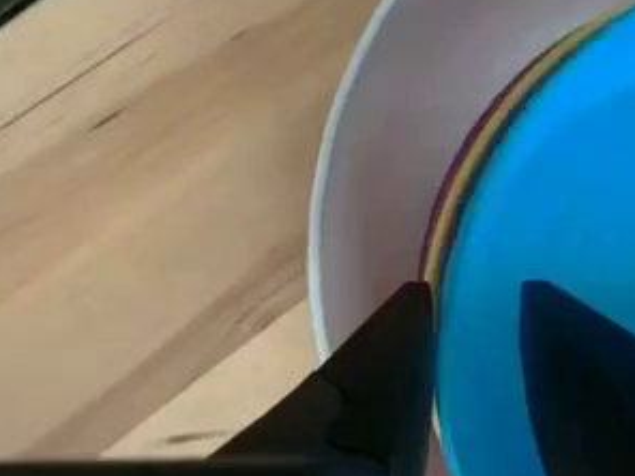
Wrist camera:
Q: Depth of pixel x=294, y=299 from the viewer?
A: 18.1 centimetres
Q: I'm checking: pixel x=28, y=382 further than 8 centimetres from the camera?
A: Yes
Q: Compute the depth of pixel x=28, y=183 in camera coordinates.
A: 17.8 centimetres
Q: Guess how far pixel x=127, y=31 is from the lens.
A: 17.3 centimetres
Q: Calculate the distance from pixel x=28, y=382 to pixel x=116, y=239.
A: 4.2 centimetres
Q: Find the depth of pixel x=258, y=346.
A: 18.3 centimetres
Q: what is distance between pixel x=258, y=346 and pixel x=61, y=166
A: 6.5 centimetres
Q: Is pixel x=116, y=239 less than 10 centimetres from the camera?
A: No
